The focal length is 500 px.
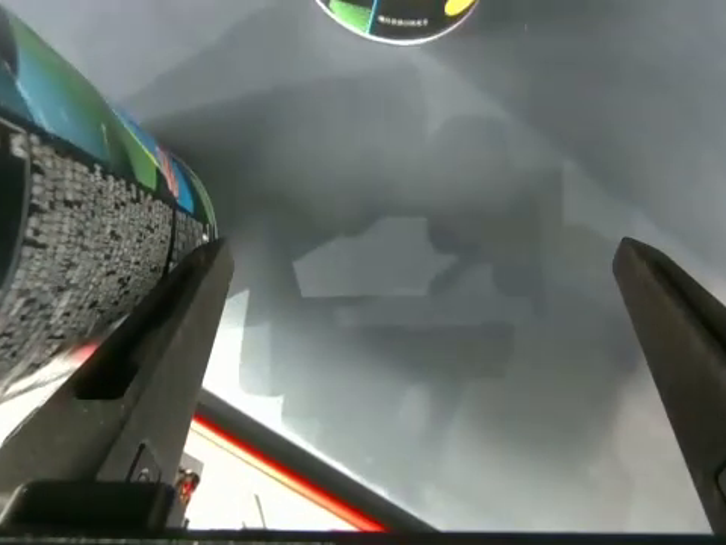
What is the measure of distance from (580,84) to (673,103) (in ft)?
0.140

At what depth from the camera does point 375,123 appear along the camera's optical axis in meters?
0.180

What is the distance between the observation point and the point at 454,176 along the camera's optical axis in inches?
7.20

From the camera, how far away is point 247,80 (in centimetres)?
17.6

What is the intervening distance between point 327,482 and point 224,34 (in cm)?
15.8

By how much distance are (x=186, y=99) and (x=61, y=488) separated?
0.455 feet

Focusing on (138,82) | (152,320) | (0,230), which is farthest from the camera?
(138,82)

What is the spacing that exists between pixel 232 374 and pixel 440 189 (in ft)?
0.317

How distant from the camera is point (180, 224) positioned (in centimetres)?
12.5

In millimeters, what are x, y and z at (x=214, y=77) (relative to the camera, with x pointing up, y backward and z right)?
(67, -174, -50)

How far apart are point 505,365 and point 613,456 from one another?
0.179 ft

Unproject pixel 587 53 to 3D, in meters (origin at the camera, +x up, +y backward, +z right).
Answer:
(0.087, -0.195, 0.090)

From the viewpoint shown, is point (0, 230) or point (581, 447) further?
point (581, 447)

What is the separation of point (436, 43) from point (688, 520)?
204 mm

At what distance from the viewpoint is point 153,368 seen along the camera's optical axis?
0.087 m

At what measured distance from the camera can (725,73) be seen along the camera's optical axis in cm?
20.4

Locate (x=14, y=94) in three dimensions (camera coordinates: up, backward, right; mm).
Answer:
(23, -66, -44)

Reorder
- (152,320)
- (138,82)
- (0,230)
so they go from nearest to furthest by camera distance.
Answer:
(0,230)
(152,320)
(138,82)

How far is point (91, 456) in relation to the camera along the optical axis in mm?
71

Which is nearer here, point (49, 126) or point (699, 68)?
point (49, 126)

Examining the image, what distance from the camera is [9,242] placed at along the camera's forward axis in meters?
0.066

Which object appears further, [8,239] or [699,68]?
[699,68]

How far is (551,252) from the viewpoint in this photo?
0.186 metres
